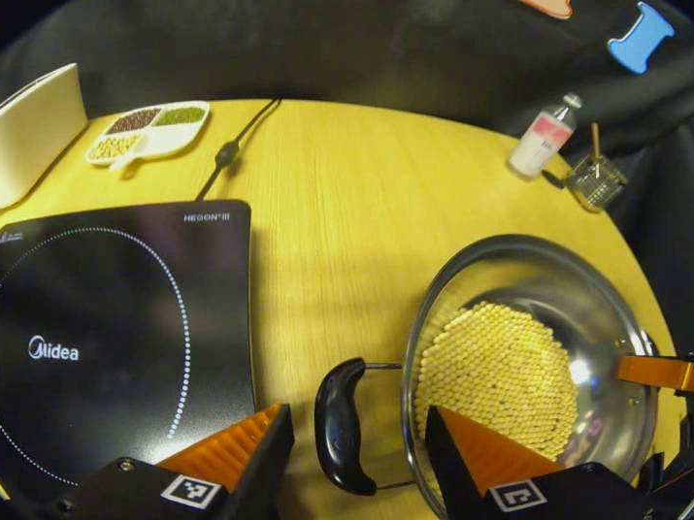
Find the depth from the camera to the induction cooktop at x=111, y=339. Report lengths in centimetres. 14.6 centimetres or so.
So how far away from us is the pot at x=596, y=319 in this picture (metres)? It's 0.206 metres away.
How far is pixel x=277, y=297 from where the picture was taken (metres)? 0.229 metres from the camera.
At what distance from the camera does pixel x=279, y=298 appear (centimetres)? Around 22.9 centimetres.
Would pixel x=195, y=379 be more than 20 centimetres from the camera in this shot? no
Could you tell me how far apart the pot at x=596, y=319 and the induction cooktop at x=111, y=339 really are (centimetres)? roughly 37.5 centimetres
